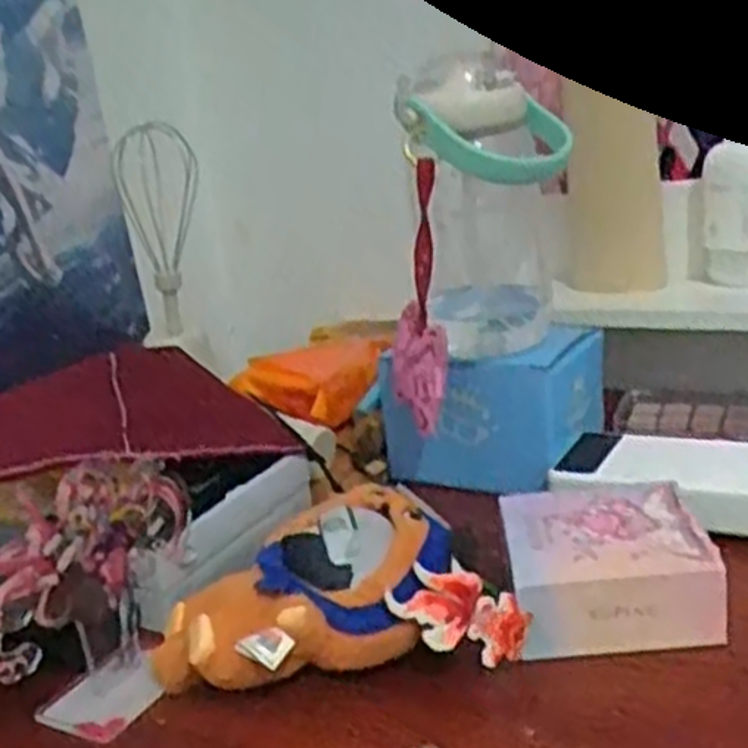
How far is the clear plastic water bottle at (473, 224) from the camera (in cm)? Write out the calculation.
Endpoints: (471, 53), (518, 352)
Real size: about 17.7 cm
Size in pixels = sqrt((518 - 471)^2 + (352 - 53)^2) = 303 px
Focal length: about 1030 px
Distance = focal length * real size / size in pixels = 1030 * 17.7 / 303 = 60.2 cm
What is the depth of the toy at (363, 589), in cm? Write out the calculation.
Endpoints: (150, 654), (530, 620)
Real size: about 17.8 cm
Size in pixels = sqrt((530 - 150)^2 + (654 - 620)^2) = 382 px
Distance = focal length * real size / size in pixels = 1030 * 17.8 / 382 = 48.0 cm
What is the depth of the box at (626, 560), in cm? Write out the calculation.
Endpoints: (510, 569), (726, 569)
Real size: about 10.6 cm
Size in pixels = 726 - 510 = 216 px
Distance = focal length * real size / size in pixels = 1030 * 10.6 / 216 = 50.5 cm
